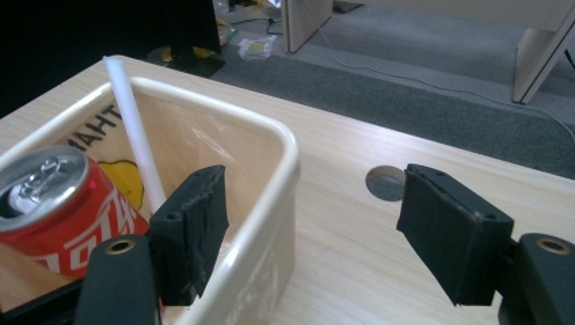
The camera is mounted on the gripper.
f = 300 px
distance from the straw at (x=136, y=136) to the point at (x=426, y=26) = 83.1 in
the straw at (x=136, y=136) range from camera = 7.6 in
dist the point at (x=392, y=64) to the point at (x=103, y=79) = 58.3 in
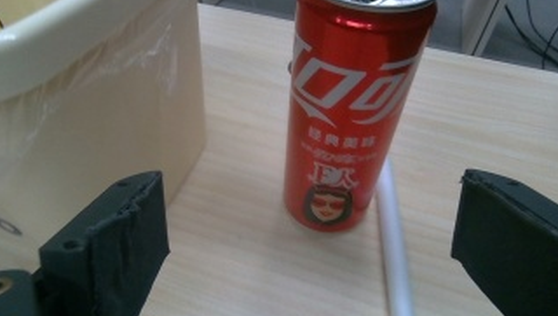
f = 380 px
distance from the can at (x=358, y=91) to the white straw at (x=396, y=267) = 4.6 in
the white straw at (x=396, y=267) range from camera = 8.7 in
dist the point at (x=415, y=285) to the point at (x=95, y=48) = 8.0 in
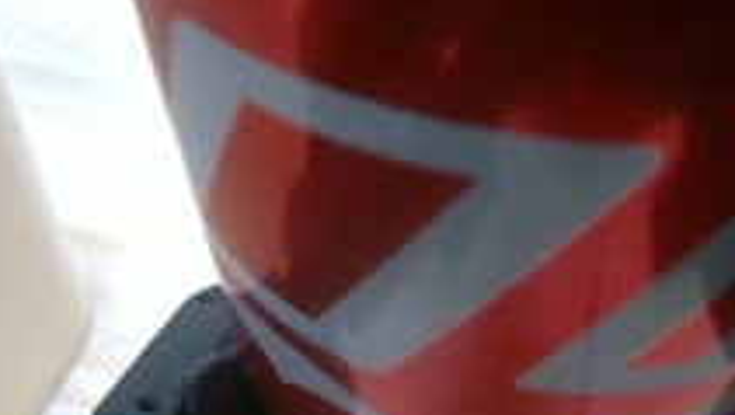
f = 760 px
distance from the point at (x=5, y=47) to the point at (x=116, y=224) = 4.2 in
the point at (x=47, y=210) range from camera = 6.6 in
dist the point at (x=123, y=134) to the point at (x=47, y=210) = 3.2 in
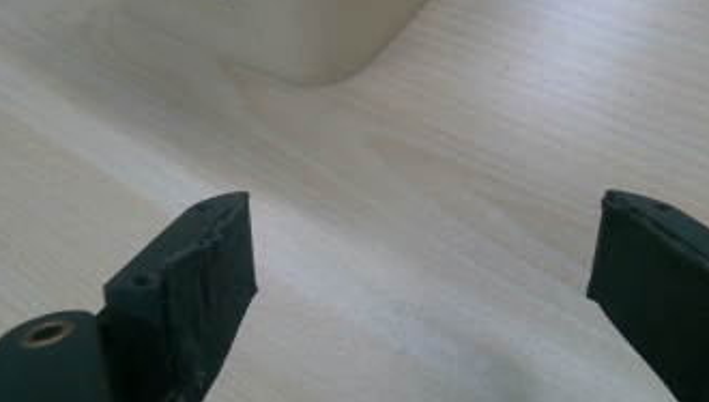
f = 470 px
distance from the bin at (x=334, y=1) to the point at (x=102, y=248) = 4.7 in
the point at (x=615, y=74) range from camera = 7.6 in
dist the point at (x=177, y=16) to the point at (x=579, y=274) = 7.6 in
